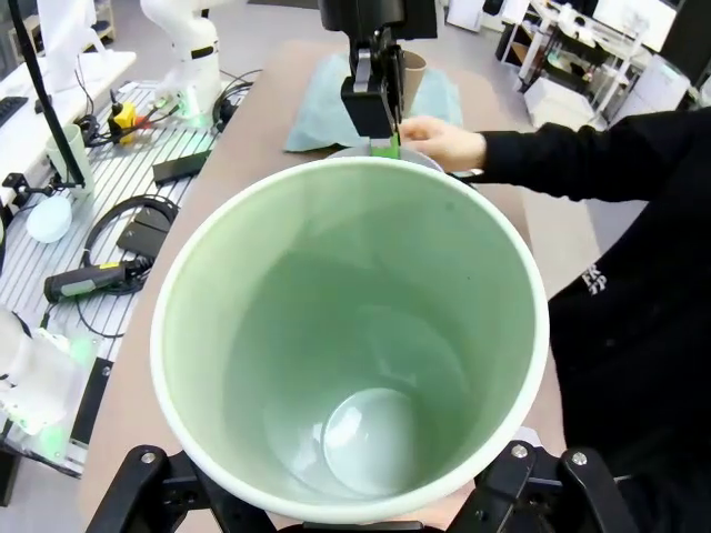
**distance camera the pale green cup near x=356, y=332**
Depth: 162 mm.

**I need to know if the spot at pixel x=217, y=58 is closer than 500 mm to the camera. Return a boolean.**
False

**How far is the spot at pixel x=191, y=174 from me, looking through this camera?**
About 836 mm.

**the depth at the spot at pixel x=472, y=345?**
Maybe 131 mm.

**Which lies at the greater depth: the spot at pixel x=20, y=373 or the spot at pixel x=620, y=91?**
The spot at pixel x=620, y=91.

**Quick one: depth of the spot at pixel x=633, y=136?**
That's 426 mm.

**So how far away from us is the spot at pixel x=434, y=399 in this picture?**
Depth: 167 mm.

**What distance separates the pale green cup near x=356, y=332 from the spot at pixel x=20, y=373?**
That's roughly 529 mm.

